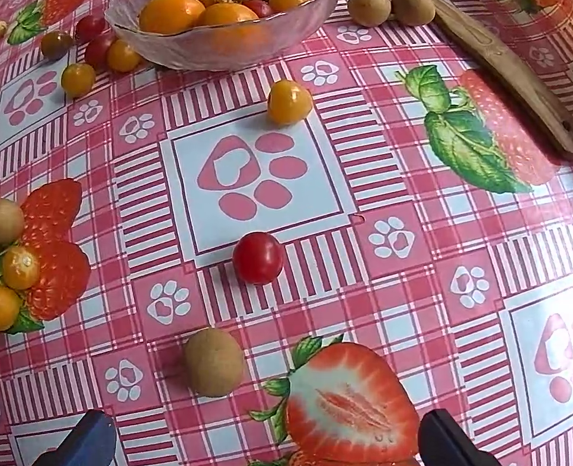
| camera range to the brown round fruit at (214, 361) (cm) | 12.0 |
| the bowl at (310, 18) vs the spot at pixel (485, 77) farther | spot at pixel (485, 77) |
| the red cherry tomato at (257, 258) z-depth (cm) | 13.4 |
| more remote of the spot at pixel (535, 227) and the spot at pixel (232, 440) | spot at pixel (535, 227) |
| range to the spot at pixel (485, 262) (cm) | 14.6 |
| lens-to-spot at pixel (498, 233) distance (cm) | 15.0 |
